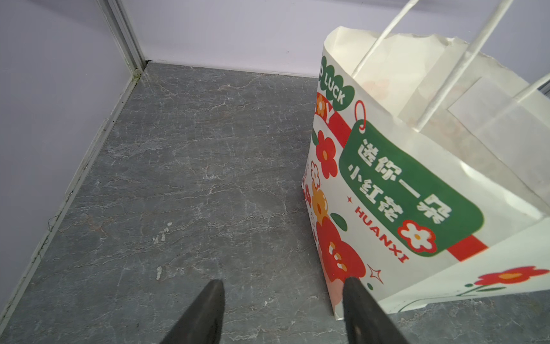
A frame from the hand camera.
Of point (478, 161) and point (257, 333), the shallower in depth is point (478, 161).
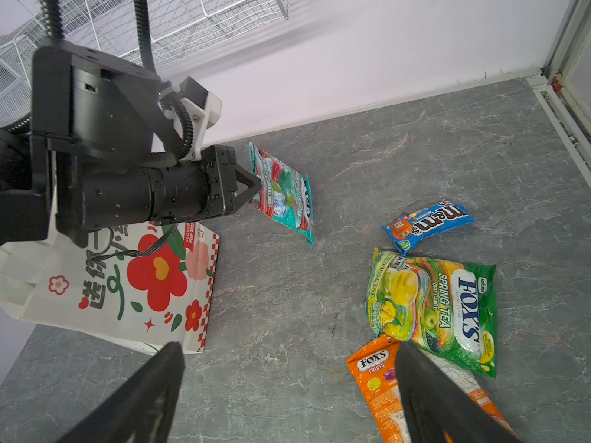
Of point (487, 378) and point (215, 314), the shallower in depth is point (487, 378).
